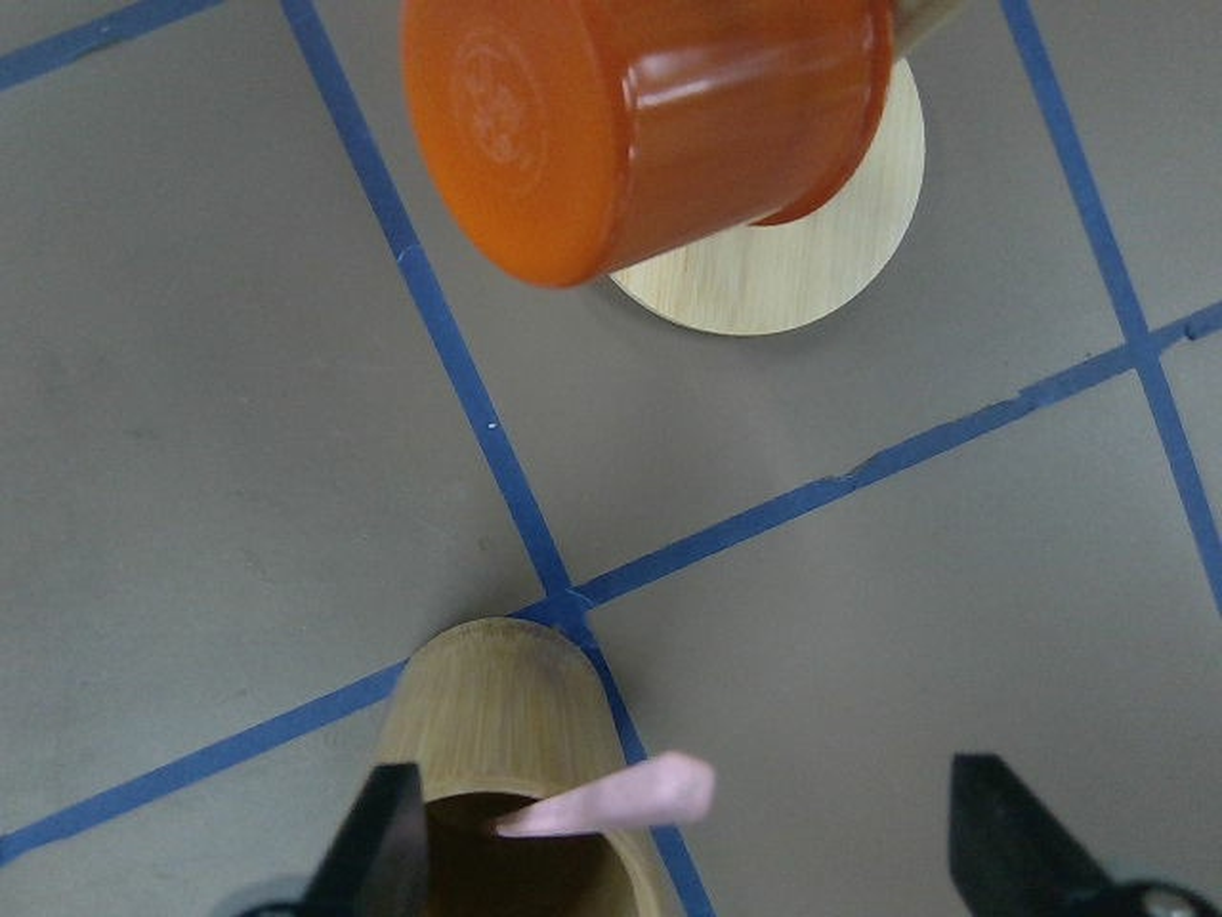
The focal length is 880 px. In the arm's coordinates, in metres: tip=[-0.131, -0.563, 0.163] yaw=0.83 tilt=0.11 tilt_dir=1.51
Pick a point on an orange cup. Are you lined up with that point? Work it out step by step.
Orange cup: pixel (596, 134)
Where the gripper would land: (611, 609)
Gap right in the picture ≈ -0.014 m
Gap up in the picture ≈ 0.112 m
Picture right, in the arm's axes = (cos(yaw), sin(yaw)) = (cos(0.83), sin(0.83)) = (0.675, 0.738)
Picture up, in the arm's axes = (-sin(yaw), cos(yaw)) = (-0.738, 0.675)
Move = gap right × picture right + gap up × picture up = -0.014 × (0.675, 0.738) + 0.112 × (-0.738, 0.675) = (-0.092, 0.065) m
Target = tip + move = (-0.131, -0.563) + (-0.092, 0.065) = (-0.223, -0.498) m
Distance to move = √((-0.092)² + 0.065²) = 0.113 m
Lined up (within 0.02 m)? 0.113 ≥ 0.02, so no
